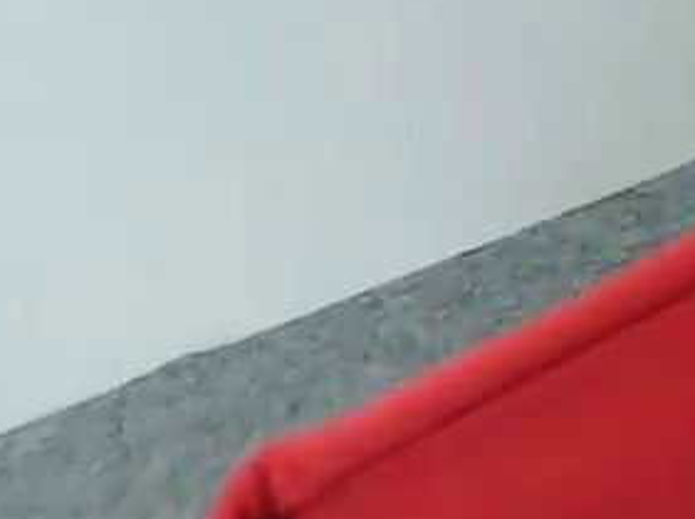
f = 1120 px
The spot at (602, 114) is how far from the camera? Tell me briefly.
Measured from the camera, the spot at (602, 114) is 413 millimetres away.
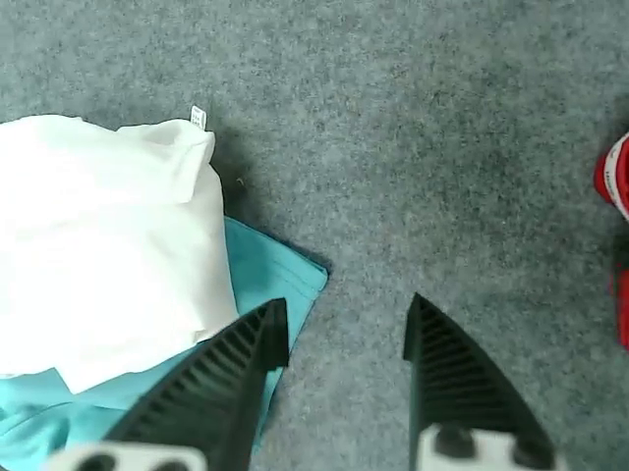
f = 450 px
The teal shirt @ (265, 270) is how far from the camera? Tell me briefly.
Measured from the camera, the teal shirt @ (265, 270) is 240 millimetres away.
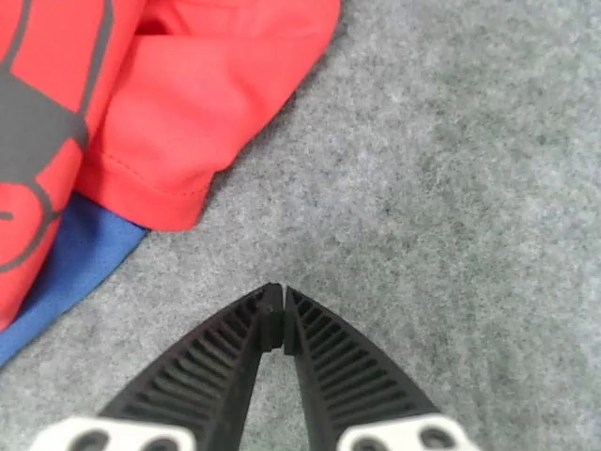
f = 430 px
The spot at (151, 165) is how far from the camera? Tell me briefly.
Measured from the camera, the spot at (151, 165) is 163 millimetres away.
